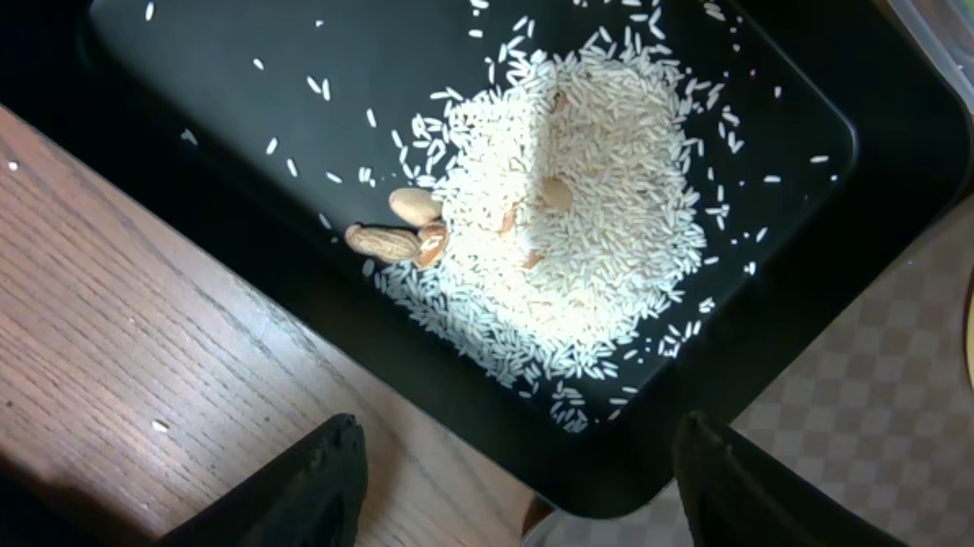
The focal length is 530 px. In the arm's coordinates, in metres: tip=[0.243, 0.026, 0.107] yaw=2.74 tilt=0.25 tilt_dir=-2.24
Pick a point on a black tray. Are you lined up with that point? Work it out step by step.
Black tray: pixel (866, 110)
Where the gripper would land: (494, 277)
Error right in the picture ≈ 0.135 m
Error up in the picture ≈ 0.064 m
Picture right, in the arm's axes = (cos(yaw), sin(yaw)) = (cos(2.74), sin(2.74)) = (-0.920, 0.391)
Picture up, in the arm's axes = (-sin(yaw), cos(yaw)) = (-0.391, -0.920)
Move = error right × picture right + error up × picture up = 0.135 × (-0.920, 0.391) + 0.064 × (-0.391, -0.920) = (-0.149, -0.006) m
Target = tip + move = (0.243, 0.026) + (-0.149, -0.006) = (0.094, 0.020) m
Length of the move = √((-0.149)² + (-0.006)²) = 0.149 m
Lined up (within 0.02 m)? 0.149 ≥ 0.02, so no
